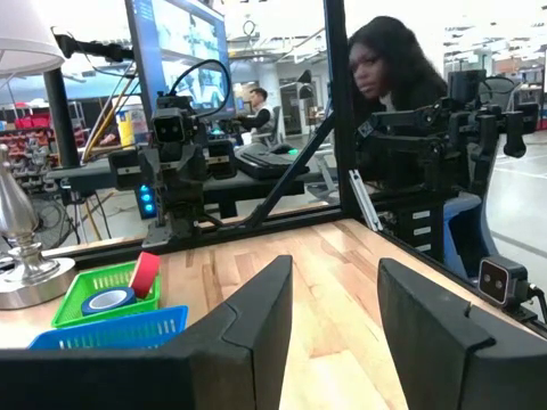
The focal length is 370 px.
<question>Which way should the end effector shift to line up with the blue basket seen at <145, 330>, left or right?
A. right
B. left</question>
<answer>B.</answer>
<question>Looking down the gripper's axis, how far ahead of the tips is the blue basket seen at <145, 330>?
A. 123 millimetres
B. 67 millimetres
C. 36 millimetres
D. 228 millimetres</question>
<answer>D.</answer>
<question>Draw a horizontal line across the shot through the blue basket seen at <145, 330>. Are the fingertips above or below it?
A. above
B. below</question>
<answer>A.</answer>
